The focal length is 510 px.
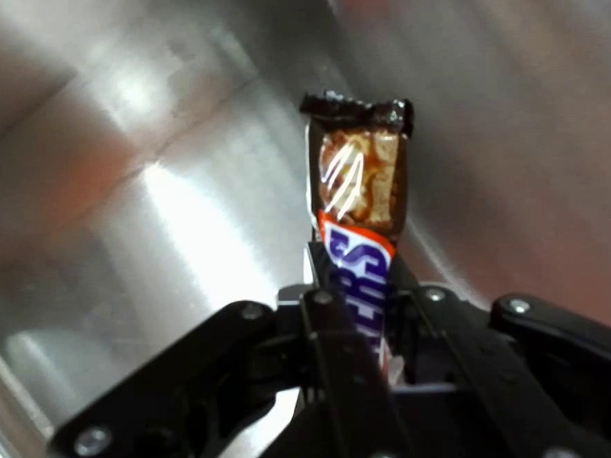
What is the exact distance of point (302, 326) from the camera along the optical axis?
0.125 metres

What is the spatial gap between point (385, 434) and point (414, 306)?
0.054 metres

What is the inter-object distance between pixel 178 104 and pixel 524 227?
0.141 metres

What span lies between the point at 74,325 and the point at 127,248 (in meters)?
0.045

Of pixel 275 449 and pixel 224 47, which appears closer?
pixel 275 449

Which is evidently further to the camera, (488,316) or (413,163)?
(413,163)

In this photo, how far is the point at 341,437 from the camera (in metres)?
0.076

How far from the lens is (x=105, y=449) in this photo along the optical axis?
0.080 m

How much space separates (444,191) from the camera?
19.7 centimetres

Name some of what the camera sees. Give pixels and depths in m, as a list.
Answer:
- packet (361,177): 0.150 m

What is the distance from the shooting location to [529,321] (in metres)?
0.121

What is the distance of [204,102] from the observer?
19.8 cm

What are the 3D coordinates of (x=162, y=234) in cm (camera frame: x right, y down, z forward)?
(-6.1, 0.2, 21.3)

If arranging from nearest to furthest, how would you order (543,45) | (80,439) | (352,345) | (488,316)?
(80,439) < (352,345) < (488,316) < (543,45)

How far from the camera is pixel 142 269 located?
21.6cm

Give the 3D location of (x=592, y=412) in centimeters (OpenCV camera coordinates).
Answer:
(5.9, 3.8, 11.0)

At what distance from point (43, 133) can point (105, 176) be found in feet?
0.094

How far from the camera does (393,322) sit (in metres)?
0.142
